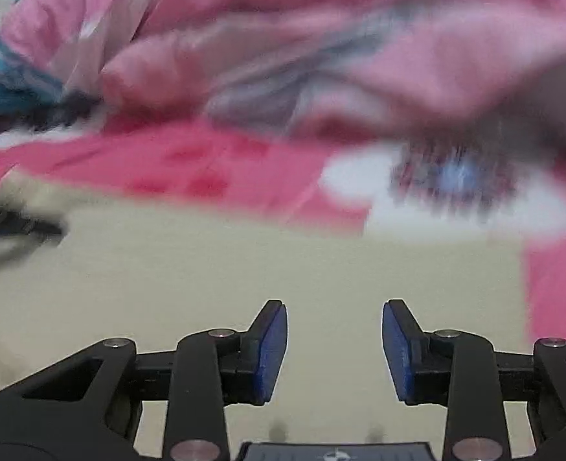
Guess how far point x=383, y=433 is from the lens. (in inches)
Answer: Somewhere near 6.3 inches.
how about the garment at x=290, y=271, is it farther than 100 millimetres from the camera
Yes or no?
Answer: yes
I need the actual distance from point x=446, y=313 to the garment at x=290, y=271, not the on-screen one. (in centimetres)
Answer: Around 7.9 centimetres.
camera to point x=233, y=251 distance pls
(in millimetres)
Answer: That's 260 millimetres.
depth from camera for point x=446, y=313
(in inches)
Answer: Looks like 8.0 inches.
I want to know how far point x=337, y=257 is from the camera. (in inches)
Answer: I'd say 9.7 inches.
